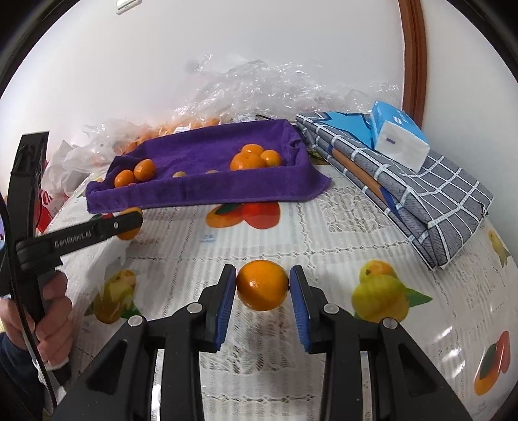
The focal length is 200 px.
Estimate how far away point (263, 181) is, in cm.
21.9
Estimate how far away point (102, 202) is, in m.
0.237
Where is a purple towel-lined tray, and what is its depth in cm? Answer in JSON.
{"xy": [207, 191], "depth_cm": 22.7}
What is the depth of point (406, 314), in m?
0.114
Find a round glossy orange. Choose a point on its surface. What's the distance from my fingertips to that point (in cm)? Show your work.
Where the fingertips would meet: at (264, 275), depth ~ 12.9 cm
Round glossy orange: at (262, 285), depth ~ 10.9 cm
Ahead = object depth - fingertip depth = 10.9 - 12.9 = -2.0 cm
Right of the fingertips ~ -0.1 cm
Down from the fingertips ~ 0.0 cm
Distance = sqrt(ahead**2 + right**2 + down**2) = sqrt((-2.0)**2 + (-0.1)**2 + 0.0**2) = 2.0 cm
